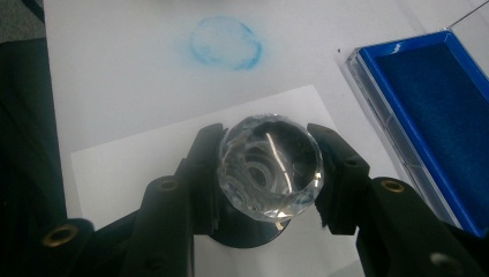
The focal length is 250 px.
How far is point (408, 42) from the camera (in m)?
0.18
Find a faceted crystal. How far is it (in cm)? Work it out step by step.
Pixel: (270, 172)
Edges: (271, 114), (271, 221)
Size in pixels = 221 - 114 = 107 px
Real size ≈ 3.7 cm
Distance from the camera = focal length * real size / size in pixels = 250 * 3.7 / 107 = 8.6 cm
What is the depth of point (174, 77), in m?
0.15
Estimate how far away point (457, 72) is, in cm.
17.5
